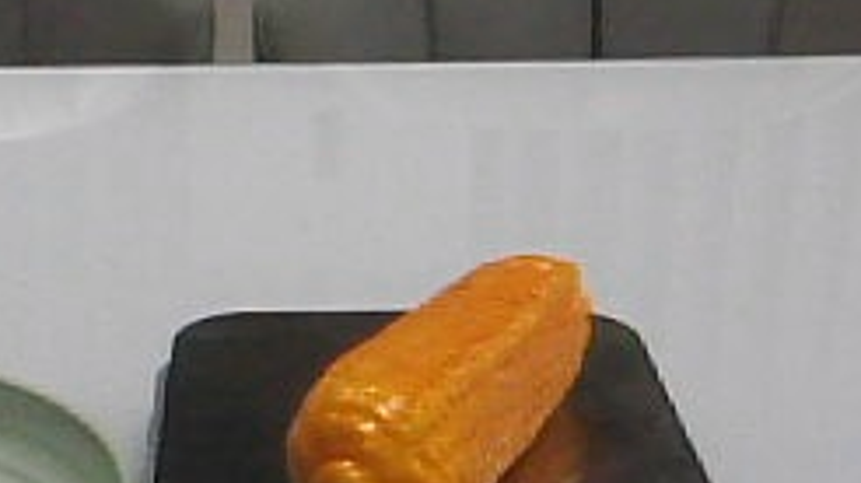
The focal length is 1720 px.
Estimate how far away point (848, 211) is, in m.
0.733
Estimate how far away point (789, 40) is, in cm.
117.2
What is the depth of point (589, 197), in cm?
75.2
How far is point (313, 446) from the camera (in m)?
0.372
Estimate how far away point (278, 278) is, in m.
0.672
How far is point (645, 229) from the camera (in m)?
0.722
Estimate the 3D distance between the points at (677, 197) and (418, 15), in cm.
48.1
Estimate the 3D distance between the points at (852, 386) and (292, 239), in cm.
24.3
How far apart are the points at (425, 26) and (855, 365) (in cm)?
66.8
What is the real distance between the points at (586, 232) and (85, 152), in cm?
25.9
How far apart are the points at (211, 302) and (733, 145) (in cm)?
30.5
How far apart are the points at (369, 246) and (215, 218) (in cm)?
7.3
